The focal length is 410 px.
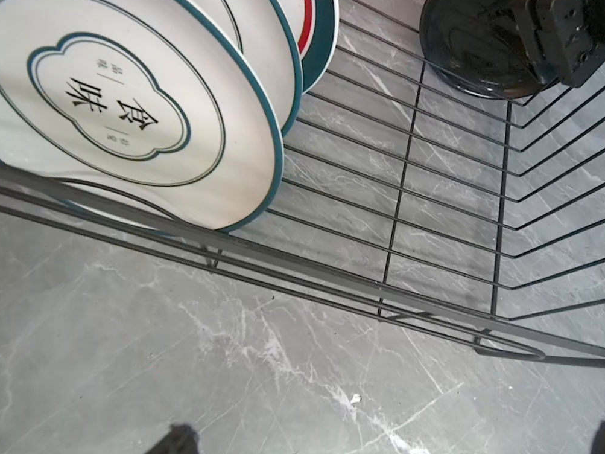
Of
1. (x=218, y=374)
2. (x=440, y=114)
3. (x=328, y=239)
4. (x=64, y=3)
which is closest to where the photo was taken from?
(x=64, y=3)

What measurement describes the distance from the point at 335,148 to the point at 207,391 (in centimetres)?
19.7

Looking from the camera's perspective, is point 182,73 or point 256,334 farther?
point 256,334

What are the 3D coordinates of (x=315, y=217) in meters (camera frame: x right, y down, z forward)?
(0.014, -0.008, 0.334)

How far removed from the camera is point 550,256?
1.167ft

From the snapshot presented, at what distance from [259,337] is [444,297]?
0.497 feet

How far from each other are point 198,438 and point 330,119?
244 millimetres

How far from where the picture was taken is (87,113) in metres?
0.245

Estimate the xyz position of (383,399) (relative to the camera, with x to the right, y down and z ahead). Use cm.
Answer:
(6.3, 12.2, 30.3)

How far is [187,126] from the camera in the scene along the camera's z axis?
23.3cm

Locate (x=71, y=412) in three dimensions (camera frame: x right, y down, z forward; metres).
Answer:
(-0.130, 0.102, 0.281)

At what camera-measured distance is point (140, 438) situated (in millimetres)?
281

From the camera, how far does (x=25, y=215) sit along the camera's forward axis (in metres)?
0.307

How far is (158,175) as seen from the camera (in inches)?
10.59

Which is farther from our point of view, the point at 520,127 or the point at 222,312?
the point at 520,127

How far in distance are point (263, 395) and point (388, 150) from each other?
212mm

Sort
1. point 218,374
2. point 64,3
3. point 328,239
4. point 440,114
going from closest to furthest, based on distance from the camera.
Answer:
point 64,3 → point 218,374 → point 328,239 → point 440,114

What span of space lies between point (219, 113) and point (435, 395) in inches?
9.70

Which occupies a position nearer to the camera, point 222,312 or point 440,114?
point 222,312

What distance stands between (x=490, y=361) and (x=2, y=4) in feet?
1.192

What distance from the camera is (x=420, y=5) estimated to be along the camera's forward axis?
41.6 cm

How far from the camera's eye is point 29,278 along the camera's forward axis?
11.78 inches

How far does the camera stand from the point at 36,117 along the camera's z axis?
25.4cm
